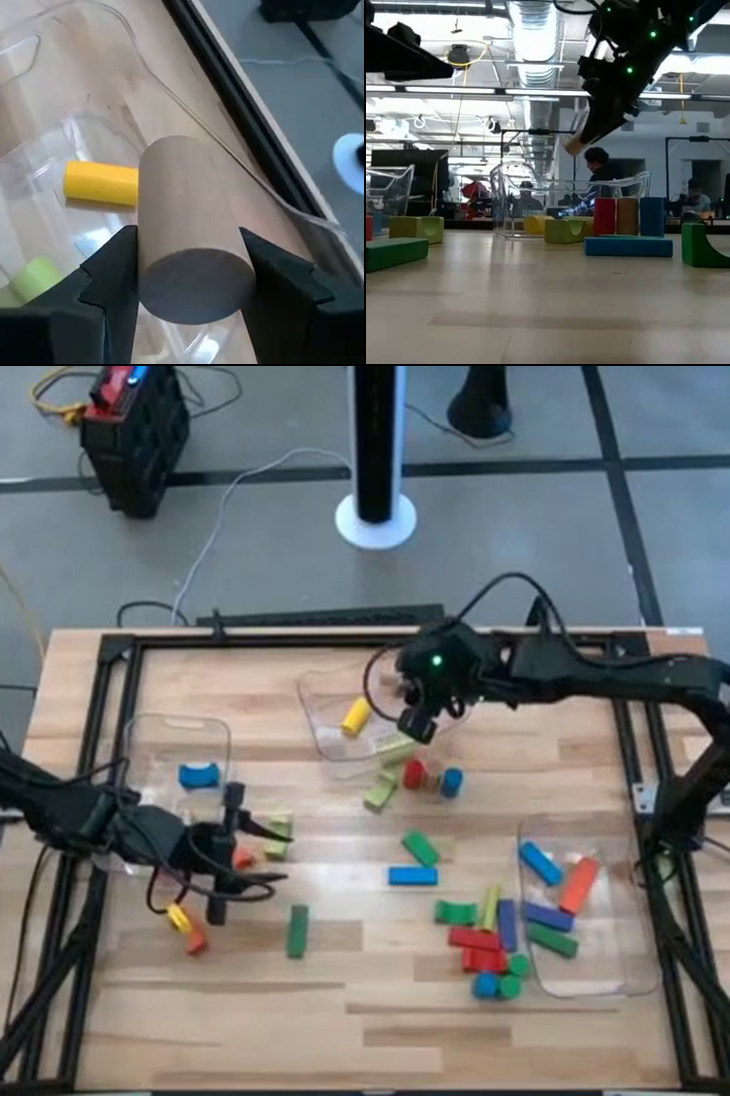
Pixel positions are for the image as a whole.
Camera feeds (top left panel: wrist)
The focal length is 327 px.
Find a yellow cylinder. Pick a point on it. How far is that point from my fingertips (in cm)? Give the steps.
Where the fingertips would meet: pixel (187, 239), depth ~ 10.9 cm
Yellow cylinder: pixel (101, 182), depth ~ 24.9 cm
Ahead = object depth - fingertip depth = 24.9 - 10.9 = 14.0 cm
Right of the fingertips ~ -5.2 cm
Down from the fingertips ~ -2.0 cm
Straight-line distance = sqrt(ahead**2 + right**2 + down**2) = sqrt(14.0**2 + (-5.2)**2 + (-2.0)**2) = 15.1 cm
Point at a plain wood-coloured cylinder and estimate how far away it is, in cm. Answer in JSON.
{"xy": [191, 238], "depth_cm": 8.0}
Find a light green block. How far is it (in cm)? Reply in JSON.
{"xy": [34, 275], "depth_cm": 21.8}
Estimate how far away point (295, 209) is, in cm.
30.3
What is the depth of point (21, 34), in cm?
32.3
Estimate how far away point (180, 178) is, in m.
0.103
